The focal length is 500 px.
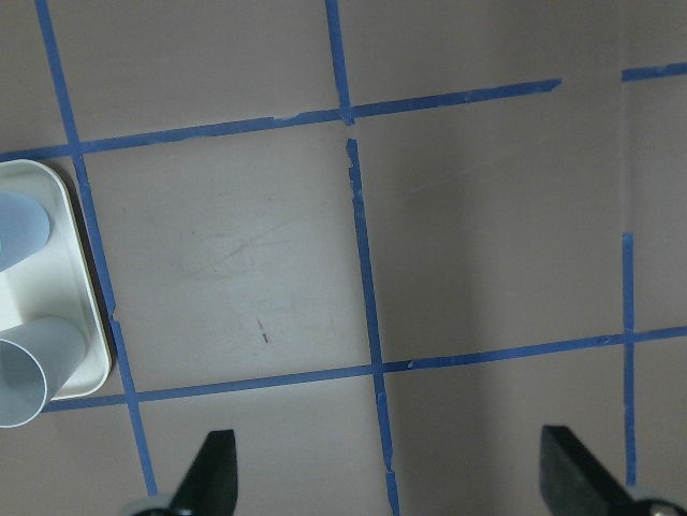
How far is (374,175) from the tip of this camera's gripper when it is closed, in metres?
0.310

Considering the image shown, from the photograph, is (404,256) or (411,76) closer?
(411,76)

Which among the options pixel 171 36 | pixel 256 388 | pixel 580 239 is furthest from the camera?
pixel 256 388

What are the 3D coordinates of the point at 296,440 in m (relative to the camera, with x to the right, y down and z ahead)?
(-0.051, 0.183, 0.496)

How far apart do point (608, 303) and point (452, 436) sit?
19.8 centimetres

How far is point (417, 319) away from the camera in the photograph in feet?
1.544

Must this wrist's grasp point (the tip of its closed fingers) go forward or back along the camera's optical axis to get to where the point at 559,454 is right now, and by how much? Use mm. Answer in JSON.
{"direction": "back", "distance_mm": 28}

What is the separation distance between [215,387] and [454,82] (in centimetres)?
35.9

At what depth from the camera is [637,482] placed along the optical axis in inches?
20.04

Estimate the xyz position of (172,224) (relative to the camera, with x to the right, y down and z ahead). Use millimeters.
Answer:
(-159, -30, 450)

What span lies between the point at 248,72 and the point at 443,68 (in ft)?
0.546

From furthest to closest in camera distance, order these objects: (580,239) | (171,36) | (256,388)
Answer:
(256,388)
(580,239)
(171,36)

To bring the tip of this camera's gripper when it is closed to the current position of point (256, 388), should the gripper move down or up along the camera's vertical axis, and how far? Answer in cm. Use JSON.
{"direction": "down", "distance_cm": 7.0}

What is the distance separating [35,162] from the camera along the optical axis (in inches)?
16.88

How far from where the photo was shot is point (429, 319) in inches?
18.53

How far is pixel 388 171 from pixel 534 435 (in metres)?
0.302

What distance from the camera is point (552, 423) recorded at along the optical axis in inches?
19.46

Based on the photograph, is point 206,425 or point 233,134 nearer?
point 233,134

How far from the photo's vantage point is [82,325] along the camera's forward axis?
1.534 ft

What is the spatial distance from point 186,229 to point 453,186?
0.244 metres

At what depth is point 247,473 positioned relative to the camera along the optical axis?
0.504 metres

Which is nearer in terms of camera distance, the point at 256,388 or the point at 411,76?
the point at 411,76

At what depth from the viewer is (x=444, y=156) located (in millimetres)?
439

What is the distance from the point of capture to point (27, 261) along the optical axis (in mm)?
455

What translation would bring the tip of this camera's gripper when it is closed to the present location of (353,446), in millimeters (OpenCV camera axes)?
(-6, 132, 338)

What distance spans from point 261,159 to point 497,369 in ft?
0.977

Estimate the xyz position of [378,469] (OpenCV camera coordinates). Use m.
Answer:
(0.031, 0.215, 0.504)
